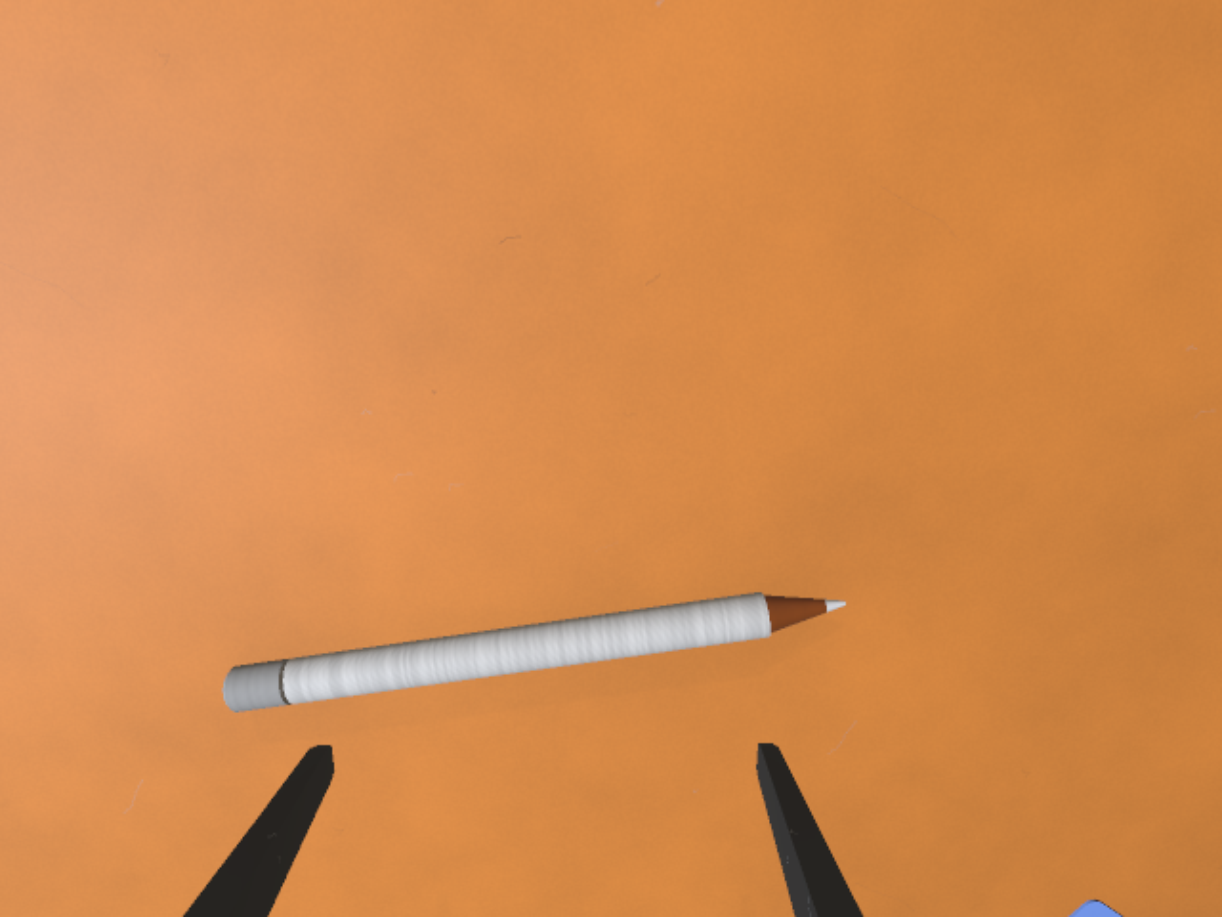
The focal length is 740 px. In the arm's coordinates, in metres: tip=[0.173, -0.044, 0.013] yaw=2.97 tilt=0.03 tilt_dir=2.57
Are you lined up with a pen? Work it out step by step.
Pen: at (516, 650)
Spot straight below the gripper: (554, 643)
Offset right in the image ≈ -0.008 m
Offset up in the image ≈ -0.001 m
Image right, in the arm's axes = (cos(yaw), sin(yaw)) = (cos(2.97), sin(2.97)) = (-0.985, 0.171)
Image up, in the arm's axes = (-sin(yaw), cos(yaw)) = (-0.171, -0.985)
Move = offset right · image right + offset up · image up = -0.008 · (-0.985, 0.171) + (-0.001) · (-0.171, -0.985) = (0.008, 0.000) m
Goal = tip + move = (0.173, -0.044) + (0.008, 0.000) = (0.181, -0.044) m
Distance to move = √(0.008² + 0.000²) = 0.008 m
Lined up (within 0.02 m)? 0.008 < 0.02, so yes
